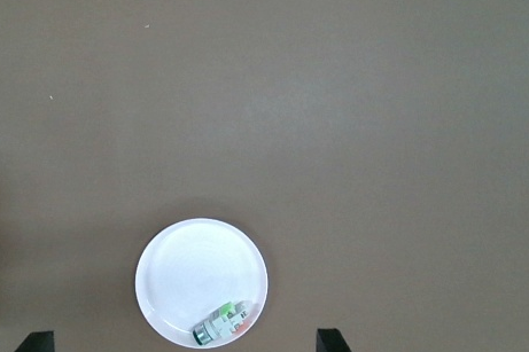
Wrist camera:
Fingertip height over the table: 0.465 metres.
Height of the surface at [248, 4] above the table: 0.000 metres.
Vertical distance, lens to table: 0.626 metres.
